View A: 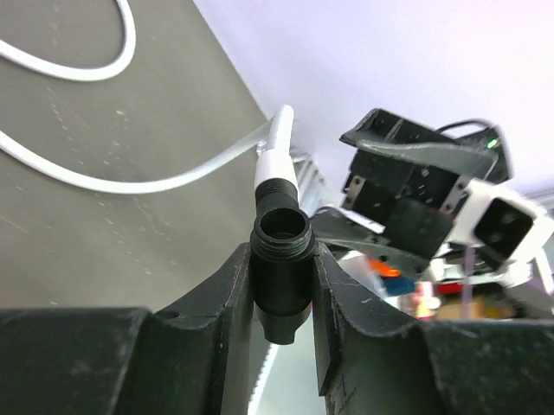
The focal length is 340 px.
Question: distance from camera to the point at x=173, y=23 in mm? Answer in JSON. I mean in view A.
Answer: {"result_mm": 594}

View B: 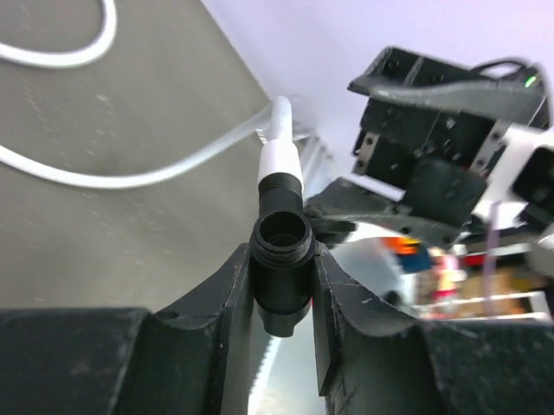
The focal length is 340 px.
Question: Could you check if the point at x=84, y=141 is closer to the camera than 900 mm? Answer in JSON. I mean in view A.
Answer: {"result": true}

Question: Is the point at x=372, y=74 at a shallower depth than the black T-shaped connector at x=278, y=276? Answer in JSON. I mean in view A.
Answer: {"result": false}

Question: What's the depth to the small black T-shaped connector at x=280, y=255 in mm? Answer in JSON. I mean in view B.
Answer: {"result_mm": 122}

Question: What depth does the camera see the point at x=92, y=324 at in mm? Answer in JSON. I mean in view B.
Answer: {"result_mm": 35}

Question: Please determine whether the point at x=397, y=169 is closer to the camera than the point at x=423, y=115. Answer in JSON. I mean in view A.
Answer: {"result": true}

